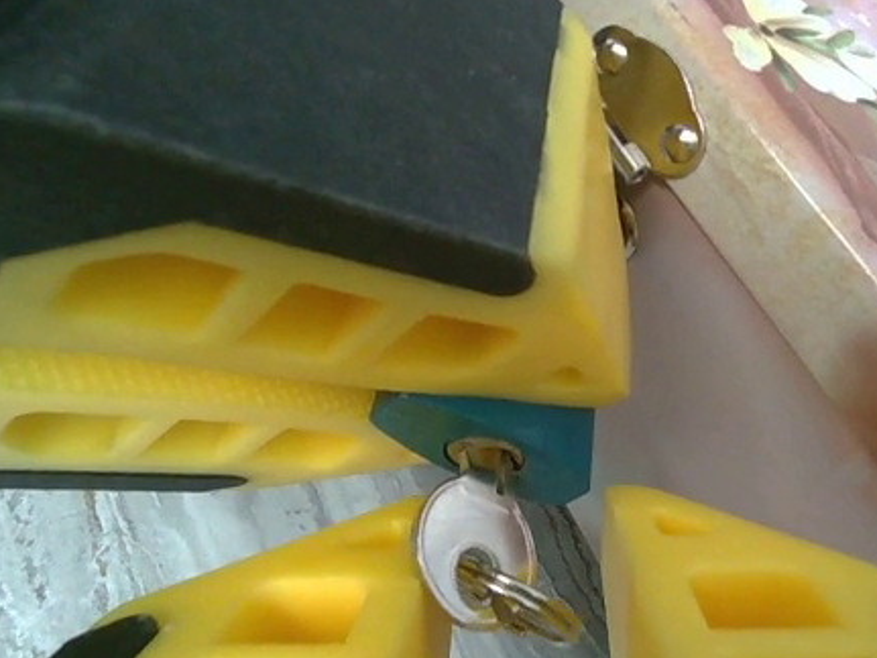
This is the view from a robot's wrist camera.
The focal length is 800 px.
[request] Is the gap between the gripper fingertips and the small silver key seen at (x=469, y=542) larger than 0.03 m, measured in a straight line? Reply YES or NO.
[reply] NO.
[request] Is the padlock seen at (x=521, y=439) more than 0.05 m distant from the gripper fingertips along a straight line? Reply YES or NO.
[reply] NO.
